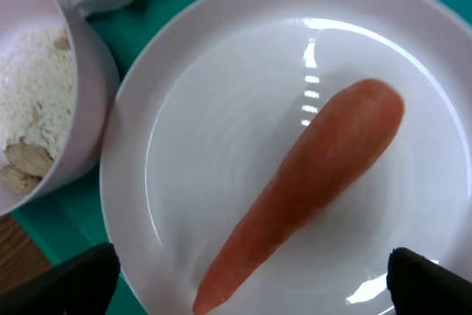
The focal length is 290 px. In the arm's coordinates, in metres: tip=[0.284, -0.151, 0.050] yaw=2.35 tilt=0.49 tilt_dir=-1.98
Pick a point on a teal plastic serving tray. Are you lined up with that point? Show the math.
Teal plastic serving tray: at (59, 219)
Going straight down, the gripper lands at: (267, 231)
Offset right in the image: about -0.129 m
Offset up in the image: about -0.006 m, after correcting for the viewing angle (in raw pixels, the point is above the landing spot)
Image right, in the arm's axes = (cos(yaw), sin(yaw)) = (cos(2.35), sin(2.35)) = (-0.703, 0.711)
Image up, in the arm's axes = (-sin(yaw), cos(yaw)) = (-0.711, -0.703)
Move = offset right * image right + offset up * image up = -0.129 * (-0.703, 0.711) + (-0.006) * (-0.711, -0.703) = (0.095, -0.088) m
New position = tip + move = (0.284, -0.151) + (0.095, -0.088) = (0.379, -0.239) m
Distance to move = sqrt(0.095^2 + (-0.088)^2) = 0.129 m
Lined up (within 0.02 m)? 0.129 >= 0.02, so no
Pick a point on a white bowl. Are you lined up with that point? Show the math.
White bowl: at (3, 17)
Going straight down, the gripper lands at: (267, 231)
Offset right in the image: about -0.154 m
Offset up in the image: about 0.111 m
Image right, in the arm's axes = (cos(yaw), sin(yaw)) = (cos(2.35), sin(2.35)) = (-0.703, 0.711)
Image up, in the arm's axes = (-sin(yaw), cos(yaw)) = (-0.711, -0.703)
Move = offset right * image right + offset up * image up = -0.154 * (-0.703, 0.711) + 0.111 * (-0.711, -0.703) = (0.029, -0.188) m
New position = tip + move = (0.284, -0.151) + (0.029, -0.188) = (0.313, -0.339) m
Distance to move = sqrt(0.029^2 + (-0.188)^2) = 0.190 m
Lined up (within 0.02 m)? 0.190 >= 0.02, so no
